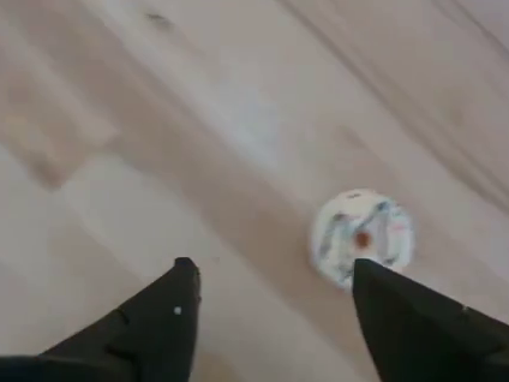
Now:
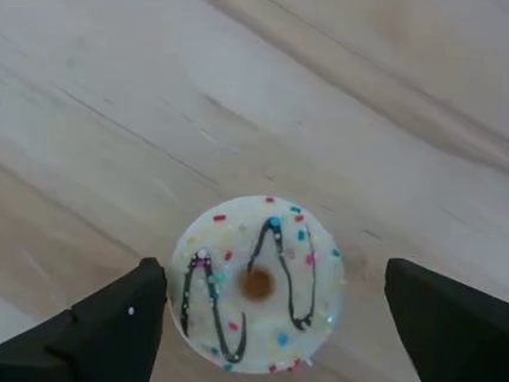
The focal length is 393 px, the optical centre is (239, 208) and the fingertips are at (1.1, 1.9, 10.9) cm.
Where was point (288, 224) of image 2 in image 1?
[391, 206]
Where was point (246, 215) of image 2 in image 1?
[368, 198]
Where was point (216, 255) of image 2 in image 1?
[347, 216]
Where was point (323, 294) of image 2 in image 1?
[401, 249]
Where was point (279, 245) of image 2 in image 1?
[384, 217]
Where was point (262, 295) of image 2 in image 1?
[364, 245]
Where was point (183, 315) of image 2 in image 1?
[323, 245]
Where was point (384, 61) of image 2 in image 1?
[449, 130]
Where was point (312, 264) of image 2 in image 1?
[399, 231]
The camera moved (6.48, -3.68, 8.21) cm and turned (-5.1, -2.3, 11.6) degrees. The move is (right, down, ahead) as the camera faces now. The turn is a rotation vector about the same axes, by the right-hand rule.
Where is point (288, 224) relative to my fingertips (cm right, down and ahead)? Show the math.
Same point in image 1: (391, 206)
Lens distortion: small
Corrected for the turn = (391, 206) rotated by (5.1, 2.3, -11.6) degrees = (403, 138)
Parallax in x = 403 − 288 = 115 px
Pixels from centre = 403 − 239 = 164 px
Depth = (focal length × move right − pixels from centre × move ahead) / parallax = (393 × 6.48 − 164 × 8.21) / 115 = (2546.64 − 1346.44) / 115 = 1200.2 / 115 = 10.4 cm
Right of the camera = (x − centre x) × depth / focal length = (288 − 239) × 10.4 / 393 = 1.3 cm
Down from the camera = (y − centre y) × depth / focal length = (224 − 208) × 10.4 / 393 = 0.4 cm
From the fingertips = (right, down, depth) − fingertips = (1.3, 0.4, 10.4) − (1.1, 1.9, 10.9) = (0.2, -1.5, -0.5) cm
If I closed now, would that point be between the fingertips? maybe
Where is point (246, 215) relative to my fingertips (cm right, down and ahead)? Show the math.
Same point in image 1: (368, 198)
Lens distortion: small
Corrected for the turn = (368, 198) rotated by (5.1, 2.3, -11.6) degrees = (379, 135)
Parallax in x = 379 − 246 = 133 px
Pixels from centre = 379 − 239 = 140 px
Depth = (focal length × move right − pixels from centre × move ahead) / parallax = (393 × 6.48 − 140 × 8.21) / 133 = (2546.64 − 1149.4) / 133 = 1397.24 / 133 = 10.5 cm
Right of the camera = (x − centre x) × depth / focal length = (246 − 239) × 10.5 / 393 = 0.2 cm
Down from the camera = (y − centre y) × depth / focal length = (215 − 208) × 10.5 / 393 = 0.2 cm
From the fingertips = (right, down, depth) − fingertips = (0.2, 0.2, 10.5) − (1.1, 1.9, 10.9) = (-0.9, -1.7, -0.4) cm
If I closed now, would that point be between the fingertips? maybe
